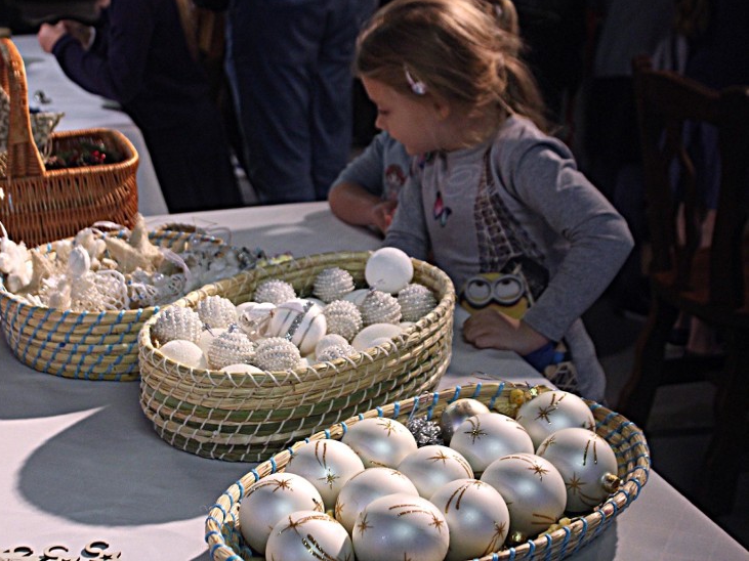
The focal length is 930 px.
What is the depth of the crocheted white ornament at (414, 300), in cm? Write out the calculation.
Opposite edges: (397, 300), (436, 300)
True size ≈ 4.3 cm
Apparent size = 436 - 397 = 39 px
Distance from the camera = focal length · true size / apparent size = 930 · 4.3 / 39 = 102.5 cm
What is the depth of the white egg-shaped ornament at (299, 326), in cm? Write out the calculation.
Opposite edges: (273, 310), (324, 335)
True size ≈ 5.8 cm
Apparent size = √((324 - 273)² + (335 - 310)²) = 57 px
Distance from the camera = focal length · true size / apparent size = 930 · 5.8 / 57 = 94.6 cm
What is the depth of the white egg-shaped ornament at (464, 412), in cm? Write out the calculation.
Opposite edges: (443, 440), (488, 408)
True size ≈ 4.7 cm
Apparent size = √((488 - 443)² + (440 - 408)²) = 55 px
Distance from the camera = focal length · true size / apparent size = 930 · 4.7 / 55 = 79.5 cm
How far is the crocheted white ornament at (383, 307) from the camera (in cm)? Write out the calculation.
Opposite edges: (359, 307), (400, 307)
True size ≈ 4.5 cm
Apparent size = 400 - 359 = 41 px
Distance from the camera = focal length · true size / apparent size = 930 · 4.5 / 41 = 102.1 cm
